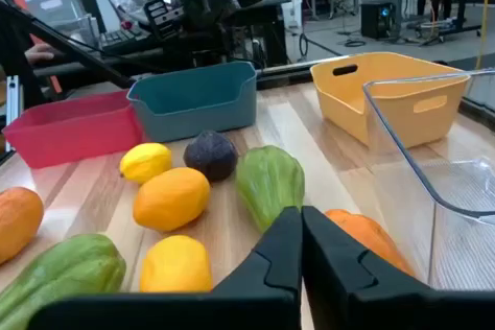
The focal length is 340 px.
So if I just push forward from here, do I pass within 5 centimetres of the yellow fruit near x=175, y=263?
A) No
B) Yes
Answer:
A
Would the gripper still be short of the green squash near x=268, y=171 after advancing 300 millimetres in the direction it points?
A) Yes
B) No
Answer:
B
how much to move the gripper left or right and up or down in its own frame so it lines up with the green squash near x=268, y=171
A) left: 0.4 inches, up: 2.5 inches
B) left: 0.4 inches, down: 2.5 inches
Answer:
B
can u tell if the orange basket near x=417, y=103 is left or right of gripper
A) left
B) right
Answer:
B
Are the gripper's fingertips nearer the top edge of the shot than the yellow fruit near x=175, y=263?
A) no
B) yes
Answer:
B
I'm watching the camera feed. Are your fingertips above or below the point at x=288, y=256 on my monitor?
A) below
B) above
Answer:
B
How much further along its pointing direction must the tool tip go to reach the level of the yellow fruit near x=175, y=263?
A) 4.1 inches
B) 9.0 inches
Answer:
A
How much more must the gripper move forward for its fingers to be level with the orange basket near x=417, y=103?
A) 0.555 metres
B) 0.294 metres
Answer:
B
